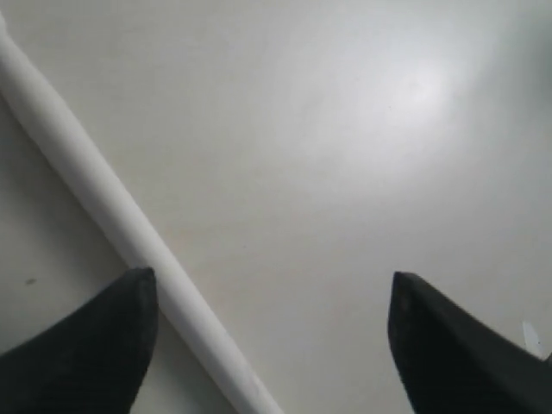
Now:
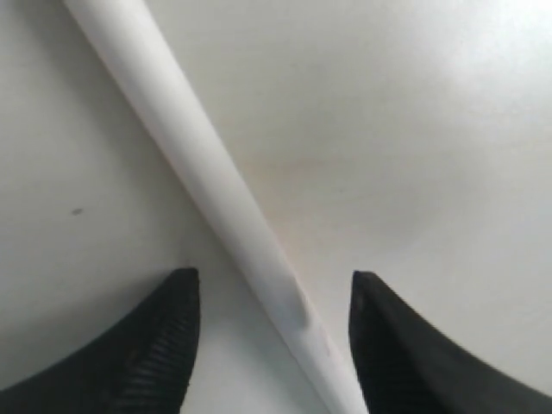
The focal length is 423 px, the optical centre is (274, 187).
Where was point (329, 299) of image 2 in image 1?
[272, 358]
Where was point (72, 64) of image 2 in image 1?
[61, 183]
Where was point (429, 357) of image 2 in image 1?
on the gripper
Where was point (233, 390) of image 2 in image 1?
out of view
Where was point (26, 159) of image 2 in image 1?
[24, 254]
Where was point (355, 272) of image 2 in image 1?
on the gripper
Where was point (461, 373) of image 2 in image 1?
on the gripper
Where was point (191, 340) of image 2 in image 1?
on the gripper
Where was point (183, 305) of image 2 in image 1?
on the gripper
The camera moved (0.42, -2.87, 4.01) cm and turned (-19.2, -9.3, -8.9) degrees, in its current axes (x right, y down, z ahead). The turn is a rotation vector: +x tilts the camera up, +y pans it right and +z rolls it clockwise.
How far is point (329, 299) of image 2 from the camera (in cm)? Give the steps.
In image 1: (272, 358)
Lens distortion: small
Corrected for the turn = (272, 358) rotated by (19.2, 9.3, 8.9) degrees = (325, 212)
Parallax in y = 212 - 299 = -87 px
Pixels from centre = 212 - 187 = 25 px
Depth = (focal length × move down - pixels from centre × move ahead) / parallax = (423 × (-2.87) - 25 × 4.01) / (-87) = (-1214.01 - 100.25) / (-87) = -1314.26 / (-87) = 15.1 cm
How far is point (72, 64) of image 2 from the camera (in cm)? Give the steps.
In image 1: (61, 183)
Lens distortion: small
Corrected for the turn = (61, 183) rotated by (19.2, 9.3, 8.9) degrees = (144, 12)
Parallax in x = 144 - 72 = 72 px
Pixels from centre = 144 - 274 = -130 px
Depth = (focal length × move right - pixels from centre × move ahead) / parallax = (423 × 0.42 - (-130) × 4.01) / 72 = (177.66 - (-521.3)) / 72 = 698.96 / 72 = 9.7 cm
